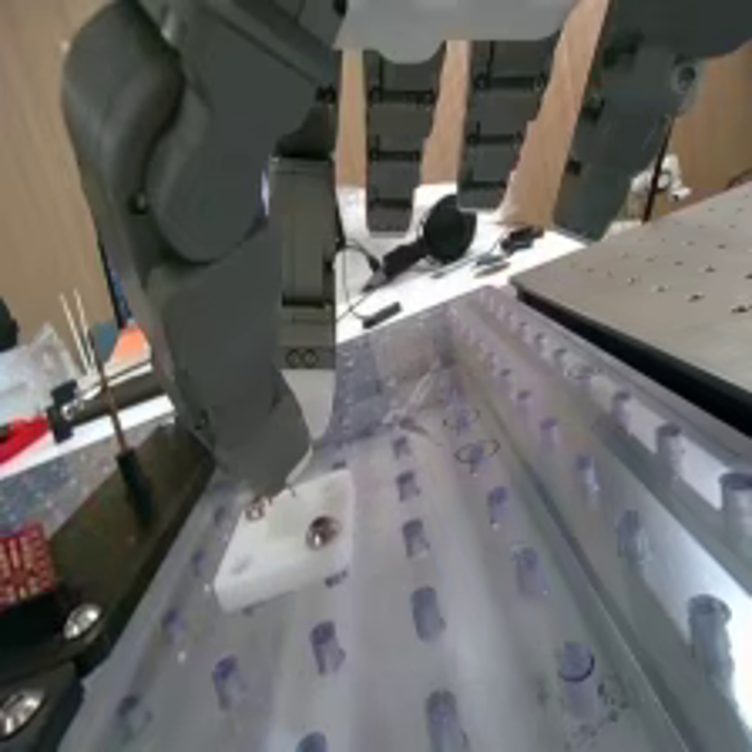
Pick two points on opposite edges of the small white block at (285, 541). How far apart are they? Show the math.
Physical size ≈ 4.0 cm
Edge pixels: (220, 569), (350, 514)
Size in pixels = √((350 − 220)² + (569 − 514)²) = 141 px
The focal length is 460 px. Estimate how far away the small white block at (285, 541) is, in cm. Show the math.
Depth = focal length × physical size / size in pixels = 460 × 4.0 / 141 = 13.0 cm
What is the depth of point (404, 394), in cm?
22.4
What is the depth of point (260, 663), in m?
0.108
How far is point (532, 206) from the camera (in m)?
2.520
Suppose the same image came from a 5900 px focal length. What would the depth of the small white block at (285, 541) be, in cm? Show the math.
Depth = focal length × physical size / size in pixels = 5900 × 4.0 / 141 = 167.4 cm
